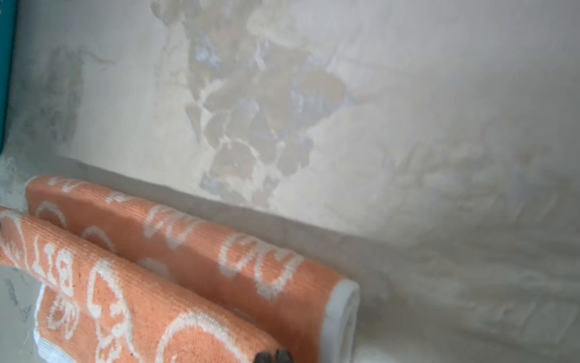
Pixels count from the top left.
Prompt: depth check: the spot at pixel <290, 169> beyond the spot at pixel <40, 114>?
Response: no

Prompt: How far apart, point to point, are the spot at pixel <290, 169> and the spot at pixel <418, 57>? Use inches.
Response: 2.6 inches

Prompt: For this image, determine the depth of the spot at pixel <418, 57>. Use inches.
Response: 4.7 inches

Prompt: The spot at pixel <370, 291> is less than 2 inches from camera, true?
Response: no

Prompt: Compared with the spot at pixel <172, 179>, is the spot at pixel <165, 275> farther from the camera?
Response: no

